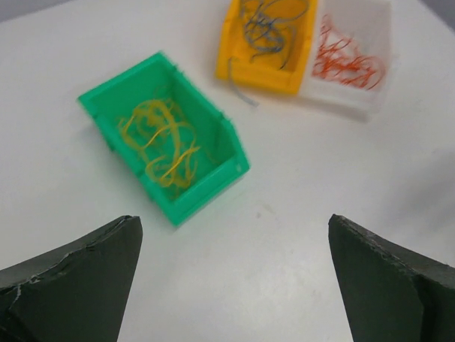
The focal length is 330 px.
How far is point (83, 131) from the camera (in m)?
0.449
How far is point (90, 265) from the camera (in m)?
0.099
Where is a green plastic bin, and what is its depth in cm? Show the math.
Location: (109, 102)
Edges: (120, 74), (218, 193)
Span in the image = sqrt((218 - 120)**2 + (193 - 74)**2) = 154 px
Real span ~ 18.6 cm
Depth = focal length * real span / span in the image = 330 * 18.6 / 154 = 39.9 cm
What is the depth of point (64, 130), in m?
0.449
